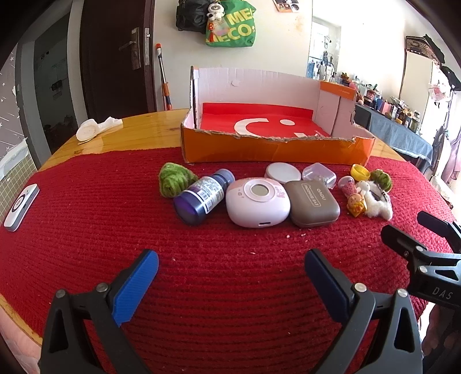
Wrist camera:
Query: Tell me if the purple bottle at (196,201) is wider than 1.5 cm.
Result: Yes
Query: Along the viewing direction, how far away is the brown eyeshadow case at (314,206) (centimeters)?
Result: Depth: 14.5 cm.
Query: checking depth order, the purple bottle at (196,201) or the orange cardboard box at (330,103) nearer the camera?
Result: The purple bottle is closer.
